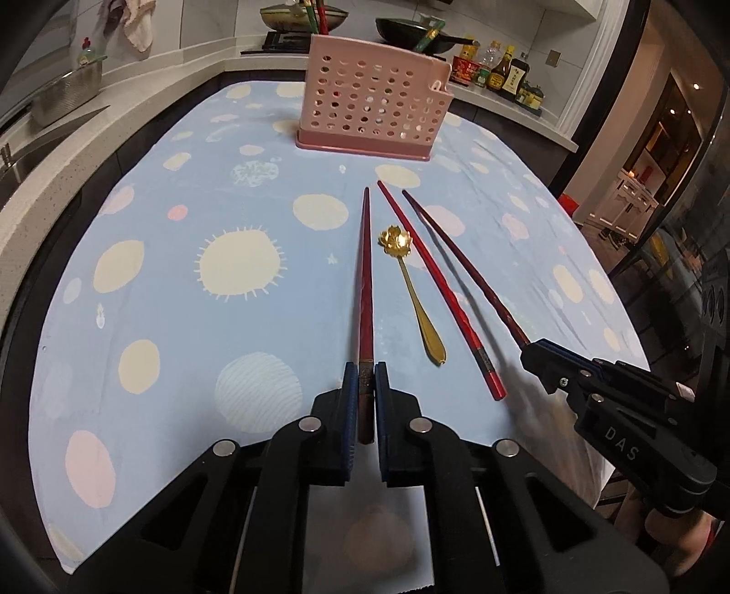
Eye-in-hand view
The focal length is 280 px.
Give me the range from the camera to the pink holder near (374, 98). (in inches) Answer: 10.3in
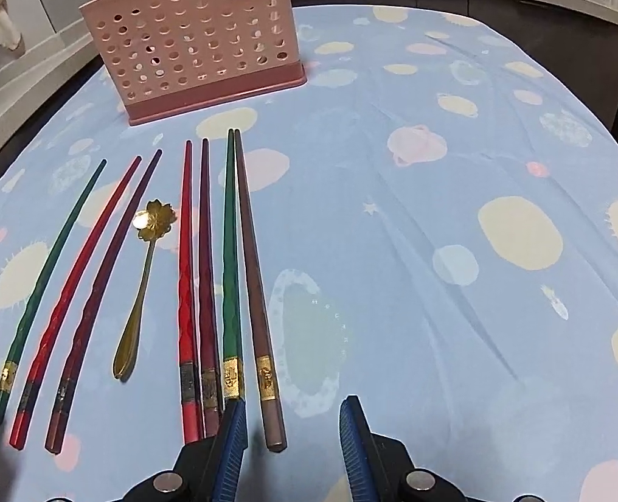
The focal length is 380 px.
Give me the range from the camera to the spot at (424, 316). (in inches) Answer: 6.3in
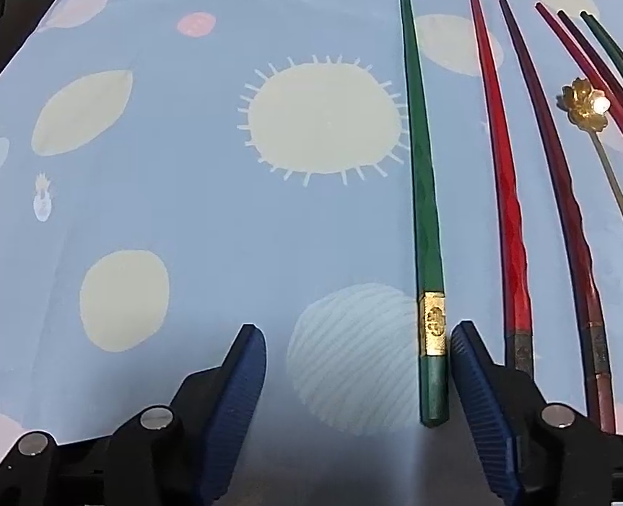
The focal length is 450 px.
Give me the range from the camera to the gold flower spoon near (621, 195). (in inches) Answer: 6.0in
